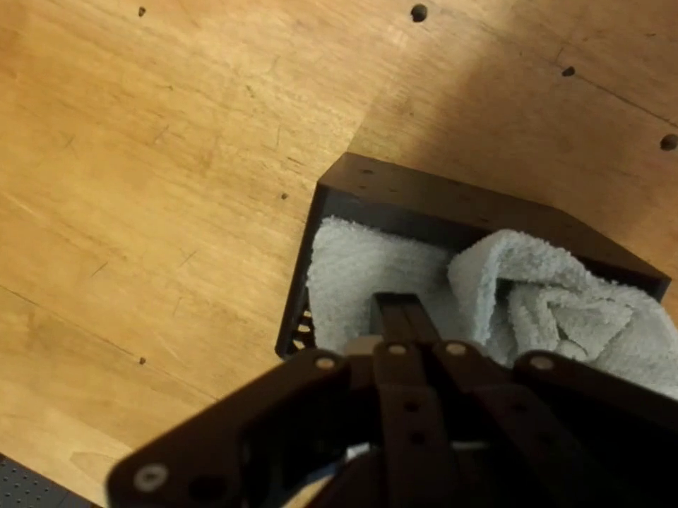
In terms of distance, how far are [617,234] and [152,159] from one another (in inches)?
11.60

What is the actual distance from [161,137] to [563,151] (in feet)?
0.81

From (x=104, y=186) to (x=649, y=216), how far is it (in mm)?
344

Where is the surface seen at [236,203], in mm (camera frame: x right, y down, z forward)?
(-68, -34, 340)

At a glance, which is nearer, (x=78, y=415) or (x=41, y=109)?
(x=41, y=109)

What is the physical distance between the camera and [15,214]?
0.36m

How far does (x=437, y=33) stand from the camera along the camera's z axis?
0.30 m

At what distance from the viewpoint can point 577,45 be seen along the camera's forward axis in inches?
11.67

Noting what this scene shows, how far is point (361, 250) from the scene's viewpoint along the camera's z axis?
0.19 m

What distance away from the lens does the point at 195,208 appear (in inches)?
13.52

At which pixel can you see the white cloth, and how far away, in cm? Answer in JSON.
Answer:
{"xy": [364, 260], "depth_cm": 19.3}

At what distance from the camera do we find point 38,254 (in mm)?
365

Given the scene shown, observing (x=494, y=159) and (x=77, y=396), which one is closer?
(x=494, y=159)

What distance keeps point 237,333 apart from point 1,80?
9.19 inches

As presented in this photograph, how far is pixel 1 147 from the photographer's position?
0.34m

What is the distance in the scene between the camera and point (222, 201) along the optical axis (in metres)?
0.34

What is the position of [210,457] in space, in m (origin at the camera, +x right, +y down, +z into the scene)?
(-0.022, 0.036, 0.089)

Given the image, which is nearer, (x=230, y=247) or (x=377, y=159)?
(x=377, y=159)
